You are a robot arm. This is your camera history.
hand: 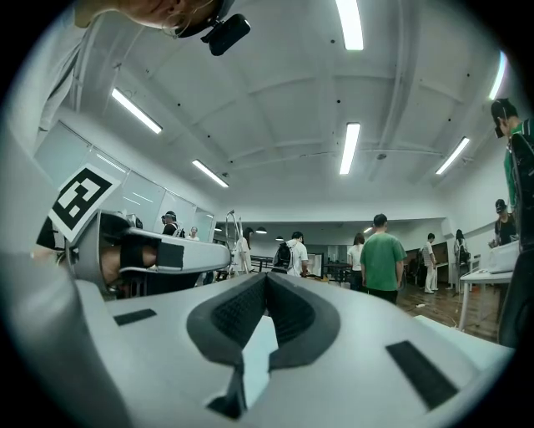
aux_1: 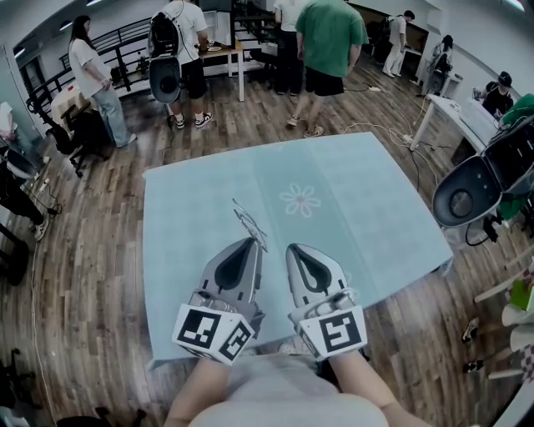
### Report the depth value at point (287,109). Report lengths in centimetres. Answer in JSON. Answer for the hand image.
{"result_cm": 221}

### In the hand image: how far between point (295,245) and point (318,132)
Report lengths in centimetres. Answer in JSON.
{"result_cm": 260}

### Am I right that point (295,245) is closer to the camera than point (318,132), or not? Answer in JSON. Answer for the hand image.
{"result": true}

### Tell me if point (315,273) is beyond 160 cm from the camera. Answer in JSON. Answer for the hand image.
{"result": true}

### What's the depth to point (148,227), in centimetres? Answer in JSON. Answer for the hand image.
{"result_cm": 273}

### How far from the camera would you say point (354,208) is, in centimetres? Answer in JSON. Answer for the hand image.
{"result_cm": 302}

